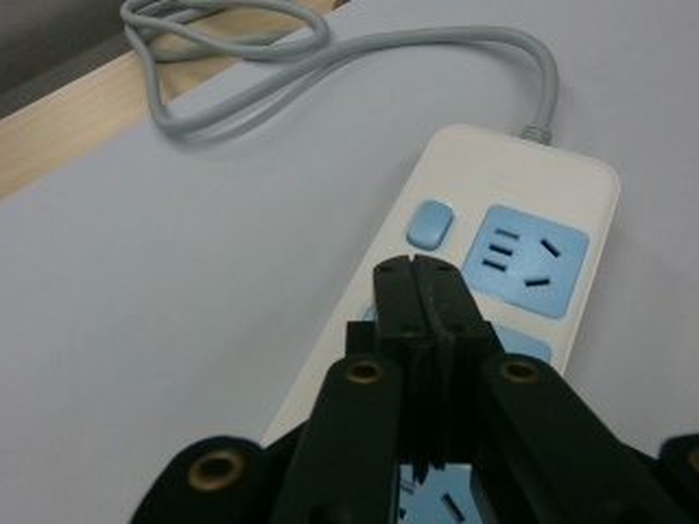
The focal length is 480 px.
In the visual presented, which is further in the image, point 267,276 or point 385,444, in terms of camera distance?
point 267,276

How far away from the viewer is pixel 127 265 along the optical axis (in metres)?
0.21

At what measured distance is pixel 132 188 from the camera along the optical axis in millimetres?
235

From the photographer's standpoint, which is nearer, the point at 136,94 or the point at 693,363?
the point at 693,363

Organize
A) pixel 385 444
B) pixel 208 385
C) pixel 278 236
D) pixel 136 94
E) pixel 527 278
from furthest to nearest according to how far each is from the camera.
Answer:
pixel 136 94
pixel 278 236
pixel 208 385
pixel 527 278
pixel 385 444

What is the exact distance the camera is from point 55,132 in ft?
0.95

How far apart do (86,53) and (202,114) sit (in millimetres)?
1708

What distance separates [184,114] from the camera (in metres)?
0.26

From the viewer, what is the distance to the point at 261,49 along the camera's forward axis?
10.48 inches

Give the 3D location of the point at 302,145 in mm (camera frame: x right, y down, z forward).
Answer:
(-23, -57, 233)

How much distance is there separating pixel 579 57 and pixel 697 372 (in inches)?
6.47

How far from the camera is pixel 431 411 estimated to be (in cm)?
7.9

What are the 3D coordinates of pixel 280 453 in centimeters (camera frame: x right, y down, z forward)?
(-0.9, 2.5, 6.3)

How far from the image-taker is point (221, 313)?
0.19 meters

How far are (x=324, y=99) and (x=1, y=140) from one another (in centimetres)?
20.3

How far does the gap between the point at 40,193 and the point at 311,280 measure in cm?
15.2

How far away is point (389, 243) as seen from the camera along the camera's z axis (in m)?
0.16

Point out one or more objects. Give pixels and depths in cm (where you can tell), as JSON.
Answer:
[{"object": "cord", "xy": [348, 53]}, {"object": "blue switch button", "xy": [429, 225], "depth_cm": 16.2}, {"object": "power strip", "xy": [523, 197], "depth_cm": 16.4}]
